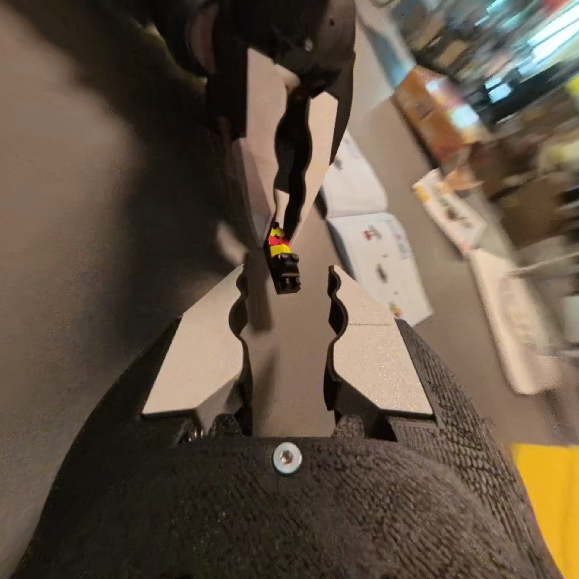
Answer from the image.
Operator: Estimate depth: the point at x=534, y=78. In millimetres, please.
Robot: 2642 mm, roughly.
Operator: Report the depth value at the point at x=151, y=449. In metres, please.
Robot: That's 0.055 m.
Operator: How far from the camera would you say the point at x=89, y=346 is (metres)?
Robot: 0.122 m from the camera.
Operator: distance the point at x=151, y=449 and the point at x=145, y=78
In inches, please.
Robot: It's about 10.0 in.
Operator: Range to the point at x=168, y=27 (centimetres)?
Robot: About 16.9 cm from the camera.
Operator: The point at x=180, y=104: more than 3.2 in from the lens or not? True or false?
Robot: true
